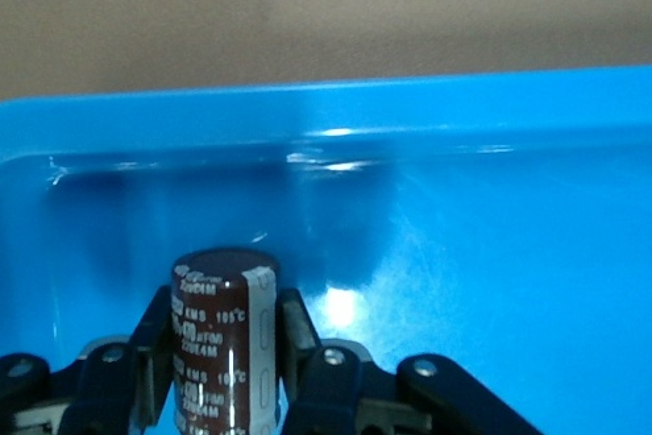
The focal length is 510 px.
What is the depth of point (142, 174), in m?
0.15
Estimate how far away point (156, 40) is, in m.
0.15
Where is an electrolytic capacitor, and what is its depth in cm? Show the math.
Pixel: (220, 344)
Edge pixels: (174, 349), (275, 349)
Size in pixels = 275 - 174 = 101 px
Physical size ≈ 2.7 cm
Depth = focal length * physical size / size in pixels = 510 * 2.7 / 101 = 13.6 cm
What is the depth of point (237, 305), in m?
0.13
